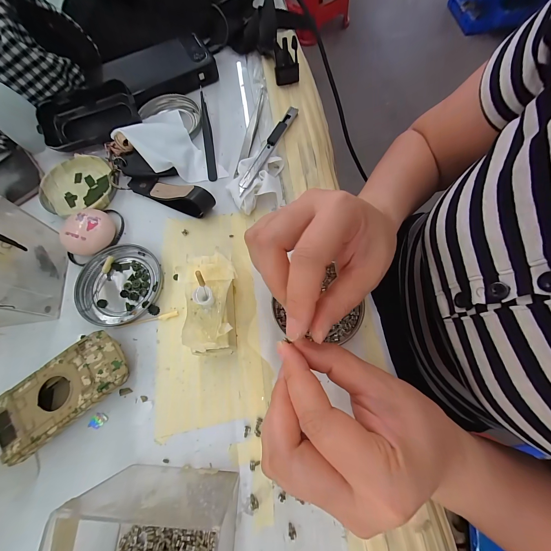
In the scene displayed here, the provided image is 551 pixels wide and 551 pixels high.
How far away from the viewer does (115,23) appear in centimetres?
36.4

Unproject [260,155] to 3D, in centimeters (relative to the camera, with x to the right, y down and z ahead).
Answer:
(-1.6, -13.0, 27.0)

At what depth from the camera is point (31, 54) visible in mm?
262

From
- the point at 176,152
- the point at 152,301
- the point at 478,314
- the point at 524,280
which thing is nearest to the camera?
the point at 524,280

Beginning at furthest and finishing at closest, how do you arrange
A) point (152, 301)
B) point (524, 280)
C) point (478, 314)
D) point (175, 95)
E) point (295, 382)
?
1. point (175, 95)
2. point (152, 301)
3. point (478, 314)
4. point (524, 280)
5. point (295, 382)

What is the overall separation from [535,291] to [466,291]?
0.039 m

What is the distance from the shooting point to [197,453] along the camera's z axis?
193 millimetres

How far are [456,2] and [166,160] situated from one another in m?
2.389

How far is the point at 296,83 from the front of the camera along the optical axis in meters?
0.314

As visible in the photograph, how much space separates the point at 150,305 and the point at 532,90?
1.109 feet

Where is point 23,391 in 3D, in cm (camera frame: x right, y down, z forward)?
(-19.4, 8.9, 19.1)

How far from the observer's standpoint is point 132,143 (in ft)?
0.873

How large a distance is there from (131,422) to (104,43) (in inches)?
21.02

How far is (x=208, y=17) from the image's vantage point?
0.341 metres

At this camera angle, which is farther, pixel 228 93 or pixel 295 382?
pixel 228 93

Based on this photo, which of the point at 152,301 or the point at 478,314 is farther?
the point at 152,301

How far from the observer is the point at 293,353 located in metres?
0.135

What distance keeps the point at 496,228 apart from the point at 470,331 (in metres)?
0.078

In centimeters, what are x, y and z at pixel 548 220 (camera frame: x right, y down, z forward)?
(16.6, -3.3, 15.1)

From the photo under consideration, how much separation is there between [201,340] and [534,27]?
0.322m

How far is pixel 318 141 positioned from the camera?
28.8 cm

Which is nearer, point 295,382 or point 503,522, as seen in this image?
point 295,382

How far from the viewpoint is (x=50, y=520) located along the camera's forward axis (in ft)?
0.410
